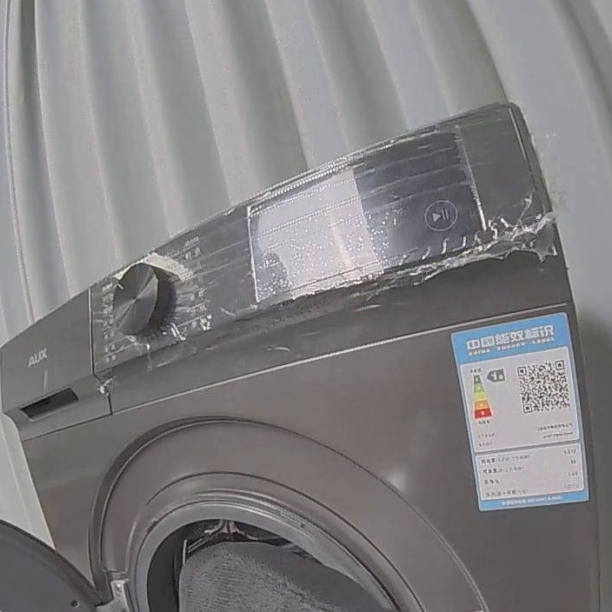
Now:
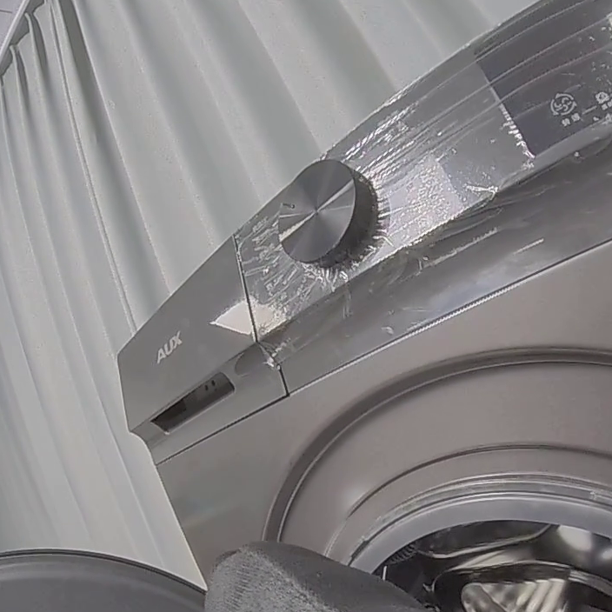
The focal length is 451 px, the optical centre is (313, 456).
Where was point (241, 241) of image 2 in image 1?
[92, 295]
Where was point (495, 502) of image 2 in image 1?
[234, 509]
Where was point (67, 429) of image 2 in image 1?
out of view
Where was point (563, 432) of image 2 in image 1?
[272, 472]
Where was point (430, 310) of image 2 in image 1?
[198, 380]
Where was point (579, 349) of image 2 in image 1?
[278, 424]
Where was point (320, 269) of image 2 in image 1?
[134, 339]
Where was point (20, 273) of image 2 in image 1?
out of view
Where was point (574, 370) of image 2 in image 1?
[277, 435]
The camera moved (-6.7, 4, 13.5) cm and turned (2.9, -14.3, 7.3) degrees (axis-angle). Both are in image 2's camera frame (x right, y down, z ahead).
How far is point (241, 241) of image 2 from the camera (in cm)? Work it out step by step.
In image 1: (92, 295)
Lens distortion: too large to triangulate
Estimated depth ≈ 29.4 cm
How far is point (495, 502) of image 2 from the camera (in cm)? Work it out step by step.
In image 1: (234, 509)
Lens distortion: too large to triangulate
Estimated depth ≈ 23.5 cm
